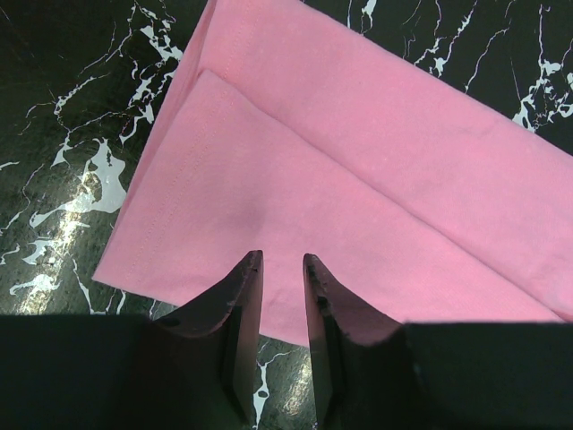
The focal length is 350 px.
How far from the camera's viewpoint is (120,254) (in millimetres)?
187

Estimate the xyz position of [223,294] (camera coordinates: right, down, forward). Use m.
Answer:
(-0.018, 0.021, 0.096)

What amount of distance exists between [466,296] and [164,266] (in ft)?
0.734

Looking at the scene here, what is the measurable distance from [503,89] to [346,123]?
14.1cm

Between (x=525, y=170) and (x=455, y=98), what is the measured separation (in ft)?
0.290

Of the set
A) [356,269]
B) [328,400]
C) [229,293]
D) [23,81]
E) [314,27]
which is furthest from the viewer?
[356,269]

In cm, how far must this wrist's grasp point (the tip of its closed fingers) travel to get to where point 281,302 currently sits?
8.1

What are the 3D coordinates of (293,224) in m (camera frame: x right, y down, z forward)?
(0.003, 0.004, 0.216)

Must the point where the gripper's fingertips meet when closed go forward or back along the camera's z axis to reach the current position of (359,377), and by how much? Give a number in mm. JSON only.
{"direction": "back", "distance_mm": 97}

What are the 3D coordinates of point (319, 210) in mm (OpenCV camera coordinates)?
(20, -5, 220)

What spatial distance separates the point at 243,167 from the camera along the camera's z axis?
20.0 centimetres

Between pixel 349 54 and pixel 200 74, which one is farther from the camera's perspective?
pixel 349 54

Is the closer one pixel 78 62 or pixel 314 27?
pixel 78 62

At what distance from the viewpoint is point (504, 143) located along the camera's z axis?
0.265m

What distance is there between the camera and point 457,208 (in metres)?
0.257

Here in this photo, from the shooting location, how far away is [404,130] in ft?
0.773

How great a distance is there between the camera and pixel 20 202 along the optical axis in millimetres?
177

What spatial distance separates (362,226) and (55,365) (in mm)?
213

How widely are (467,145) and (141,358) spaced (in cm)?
27.1

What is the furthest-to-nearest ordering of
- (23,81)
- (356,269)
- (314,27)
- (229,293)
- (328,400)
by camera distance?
1. (356,269)
2. (314,27)
3. (23,81)
4. (229,293)
5. (328,400)

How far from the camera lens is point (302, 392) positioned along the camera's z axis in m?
0.242

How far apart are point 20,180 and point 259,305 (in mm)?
142

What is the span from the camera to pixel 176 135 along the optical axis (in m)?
0.184

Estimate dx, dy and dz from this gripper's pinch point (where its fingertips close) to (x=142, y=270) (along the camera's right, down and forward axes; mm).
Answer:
(-77, 9, 40)

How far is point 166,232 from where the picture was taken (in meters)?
0.190

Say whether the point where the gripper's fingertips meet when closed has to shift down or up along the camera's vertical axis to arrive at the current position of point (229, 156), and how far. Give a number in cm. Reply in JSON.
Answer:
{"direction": "up", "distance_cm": 5.4}

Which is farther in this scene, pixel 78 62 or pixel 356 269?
pixel 356 269
